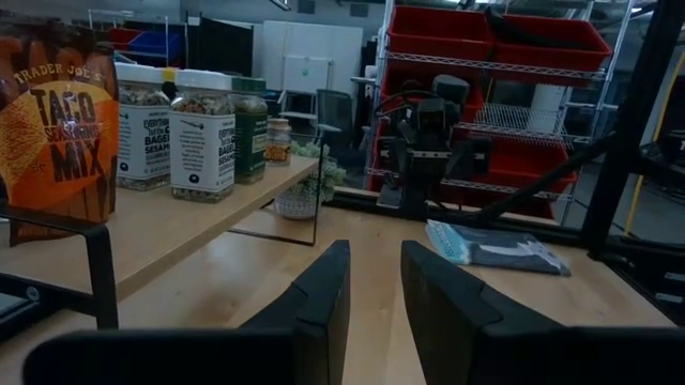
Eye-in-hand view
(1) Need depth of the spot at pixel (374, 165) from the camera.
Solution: I'd say 7 ft.
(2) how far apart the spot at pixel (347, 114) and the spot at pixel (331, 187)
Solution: About 10 ft.
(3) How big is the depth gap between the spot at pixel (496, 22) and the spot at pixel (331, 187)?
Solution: Around 4 ft deeper.
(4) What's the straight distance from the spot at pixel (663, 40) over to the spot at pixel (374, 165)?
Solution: It comes to 5 ft.
